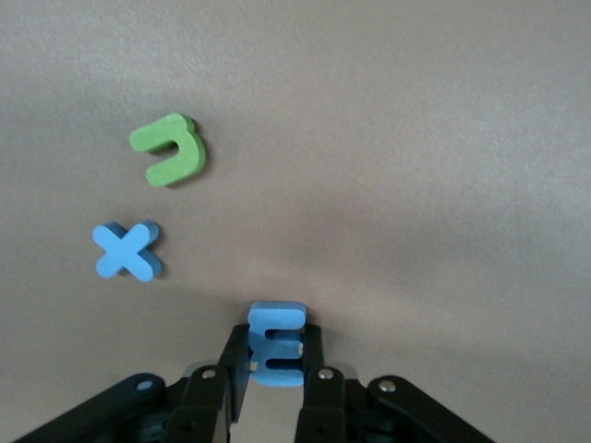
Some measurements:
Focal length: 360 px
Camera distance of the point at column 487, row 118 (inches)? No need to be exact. About 5 in.
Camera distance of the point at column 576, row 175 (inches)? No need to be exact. About 5 in.
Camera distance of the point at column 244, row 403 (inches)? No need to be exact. About 6 in.
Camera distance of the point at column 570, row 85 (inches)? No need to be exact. About 5 in.
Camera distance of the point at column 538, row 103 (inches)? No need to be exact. About 5 in.
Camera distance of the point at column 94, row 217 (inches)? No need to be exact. About 6 in.
